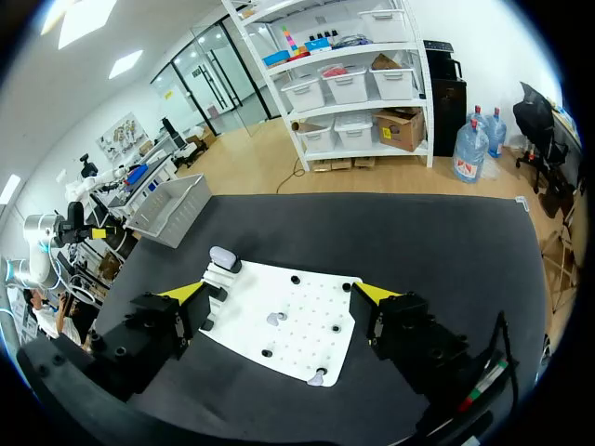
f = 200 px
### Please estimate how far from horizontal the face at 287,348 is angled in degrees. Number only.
0

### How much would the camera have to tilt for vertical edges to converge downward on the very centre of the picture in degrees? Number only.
44

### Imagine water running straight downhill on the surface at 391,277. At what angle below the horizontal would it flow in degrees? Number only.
0

